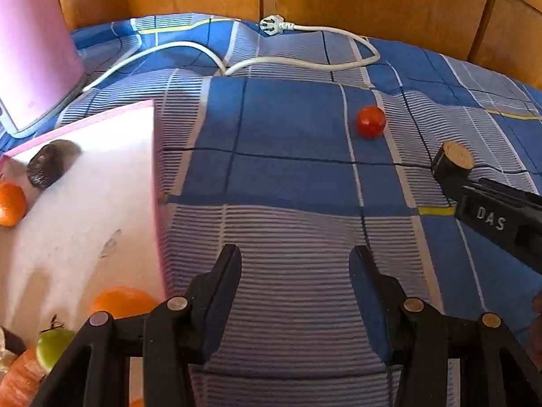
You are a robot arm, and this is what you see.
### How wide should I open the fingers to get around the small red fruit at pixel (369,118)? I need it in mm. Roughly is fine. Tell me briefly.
27 mm or so.

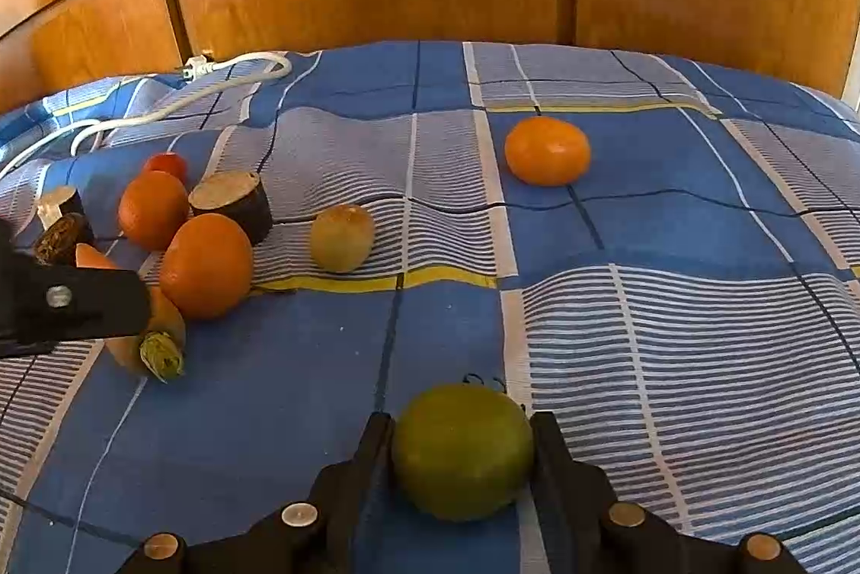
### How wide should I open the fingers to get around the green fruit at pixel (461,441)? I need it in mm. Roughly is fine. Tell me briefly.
32 mm or so.

